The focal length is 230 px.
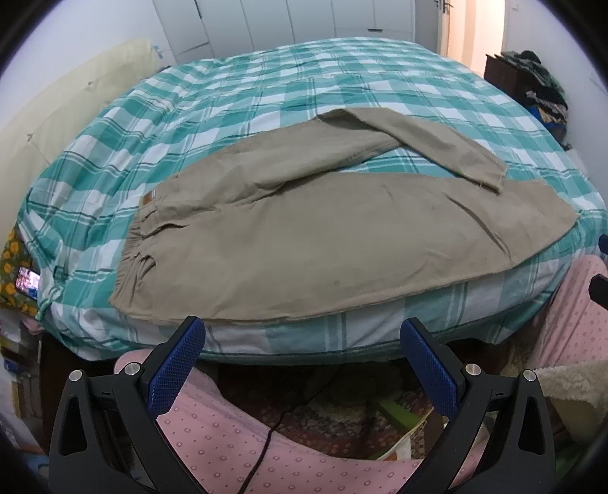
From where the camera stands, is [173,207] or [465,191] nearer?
[465,191]

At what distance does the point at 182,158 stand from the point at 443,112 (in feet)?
2.407

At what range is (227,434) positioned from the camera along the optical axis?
7.27 inches

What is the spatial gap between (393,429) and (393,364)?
220 mm

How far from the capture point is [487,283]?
0.249m

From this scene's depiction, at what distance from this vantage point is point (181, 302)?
0.285 m

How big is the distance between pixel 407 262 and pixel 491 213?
0.196 m

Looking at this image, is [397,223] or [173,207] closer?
[397,223]

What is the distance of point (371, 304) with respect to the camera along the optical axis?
10.16 inches

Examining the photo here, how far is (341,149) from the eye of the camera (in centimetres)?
41.7

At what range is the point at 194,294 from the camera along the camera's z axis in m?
0.288

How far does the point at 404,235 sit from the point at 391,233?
0.018 metres

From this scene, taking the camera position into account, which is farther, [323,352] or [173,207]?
[173,207]

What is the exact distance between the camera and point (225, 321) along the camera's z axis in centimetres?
27.7

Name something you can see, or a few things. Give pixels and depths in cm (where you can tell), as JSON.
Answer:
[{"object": "bed", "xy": [266, 95], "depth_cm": 65.3}, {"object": "phone", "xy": [29, 283]}]

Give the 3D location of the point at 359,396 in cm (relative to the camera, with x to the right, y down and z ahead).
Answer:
(18.0, 44.1, 59.9)

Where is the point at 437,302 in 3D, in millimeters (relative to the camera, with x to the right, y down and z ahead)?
(178, 67, 261)

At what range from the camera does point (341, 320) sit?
27.6 cm
